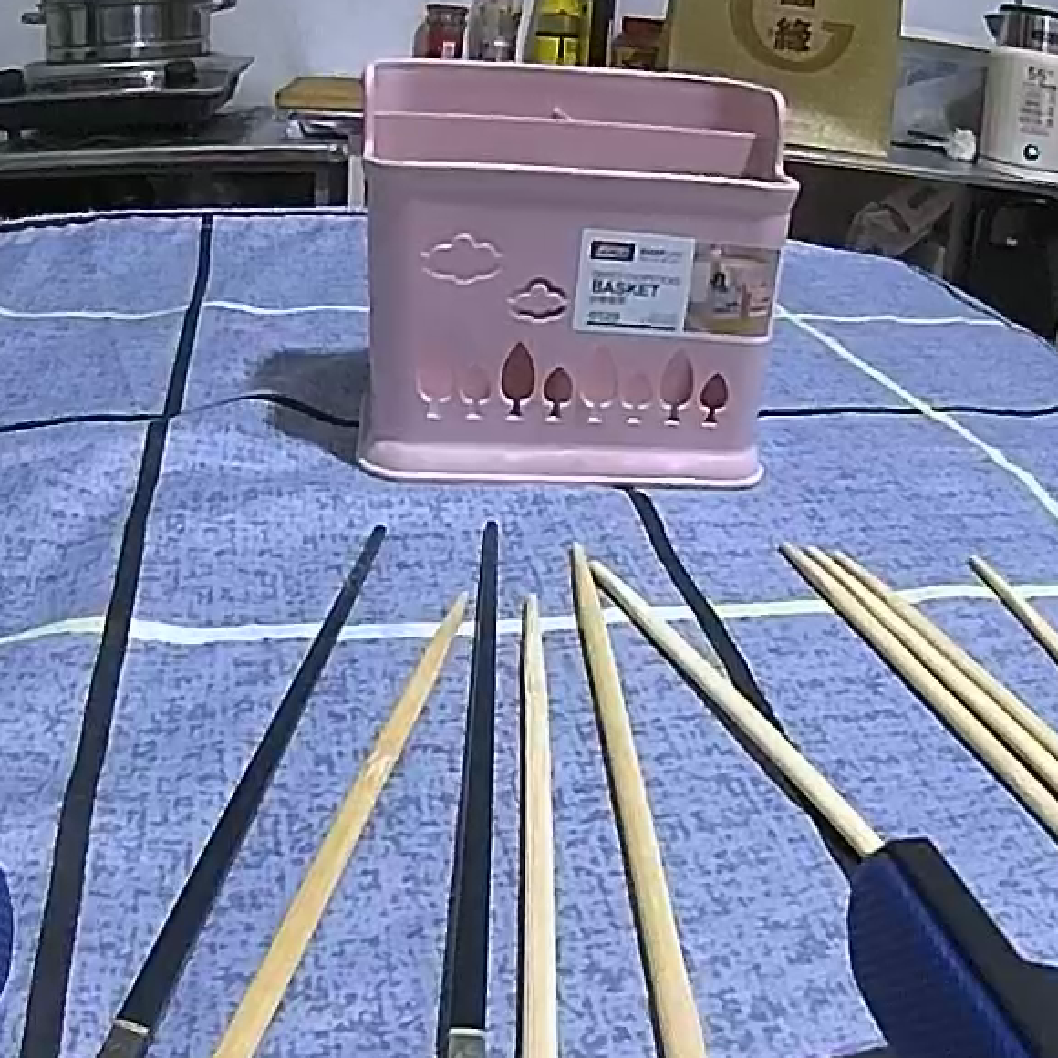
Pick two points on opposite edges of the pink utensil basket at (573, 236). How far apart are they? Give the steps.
Actual size ≈ 13.8 cm
Edges: (369, 269), (776, 278)
Size in the image = √((776 - 369)² + (278 - 269)²) = 407 px
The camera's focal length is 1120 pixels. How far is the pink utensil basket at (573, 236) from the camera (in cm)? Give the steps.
Distance = focal length × actual size / size in the image = 1120 × 13.8 / 407 = 38.0 cm
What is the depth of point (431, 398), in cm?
38.2
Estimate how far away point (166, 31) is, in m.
1.342
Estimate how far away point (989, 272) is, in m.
1.656
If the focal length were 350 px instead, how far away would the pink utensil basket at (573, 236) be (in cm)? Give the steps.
Distance = focal length × actual size / size in the image = 350 × 13.8 / 407 = 11.9 cm
